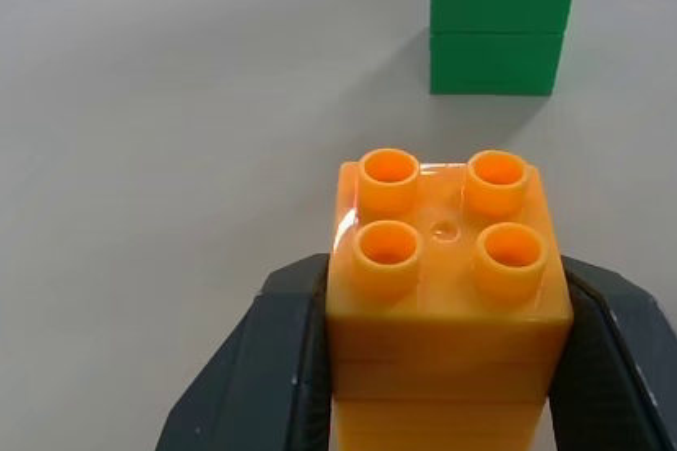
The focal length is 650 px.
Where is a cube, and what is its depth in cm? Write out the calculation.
Position in the image: (447, 317)
Edges: (326, 304), (571, 308)
Span in the image = sqrt((571 - 326)^2 + (308 - 304)^2) = 245 px
Physical span ≈ 3.0 cm
Distance from the camera = focal length * physical span / span in the image = 650 * 3.0 / 245 = 8.0 cm
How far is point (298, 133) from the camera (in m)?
0.162
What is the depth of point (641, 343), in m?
0.070
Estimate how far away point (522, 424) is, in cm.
9.8
